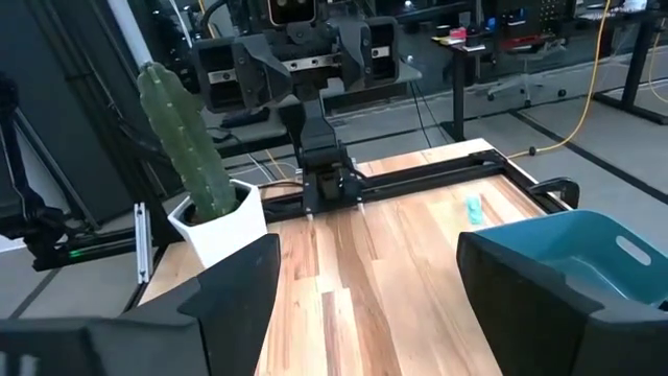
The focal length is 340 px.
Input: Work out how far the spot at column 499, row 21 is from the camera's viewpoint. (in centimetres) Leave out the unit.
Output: 207.0
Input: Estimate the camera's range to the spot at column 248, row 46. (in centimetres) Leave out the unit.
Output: 27.0
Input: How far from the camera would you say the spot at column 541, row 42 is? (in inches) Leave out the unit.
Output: 82.5
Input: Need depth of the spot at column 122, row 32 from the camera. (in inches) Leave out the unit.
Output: 108.6
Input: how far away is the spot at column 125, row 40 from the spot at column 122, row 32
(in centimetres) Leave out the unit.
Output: 5.7
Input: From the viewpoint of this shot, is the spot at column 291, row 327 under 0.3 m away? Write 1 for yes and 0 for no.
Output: 0
